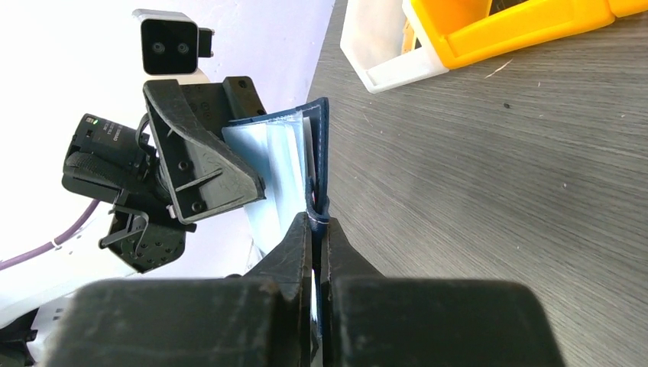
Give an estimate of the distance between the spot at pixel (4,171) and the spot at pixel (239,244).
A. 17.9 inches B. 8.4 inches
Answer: A. 17.9 inches
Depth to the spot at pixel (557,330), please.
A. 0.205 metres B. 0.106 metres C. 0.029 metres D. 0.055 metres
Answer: A. 0.205 metres
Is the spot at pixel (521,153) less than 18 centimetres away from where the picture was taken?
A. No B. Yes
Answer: A. No
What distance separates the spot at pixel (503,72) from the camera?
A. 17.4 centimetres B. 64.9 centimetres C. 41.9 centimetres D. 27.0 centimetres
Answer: D. 27.0 centimetres
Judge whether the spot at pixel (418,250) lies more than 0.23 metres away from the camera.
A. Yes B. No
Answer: A. Yes
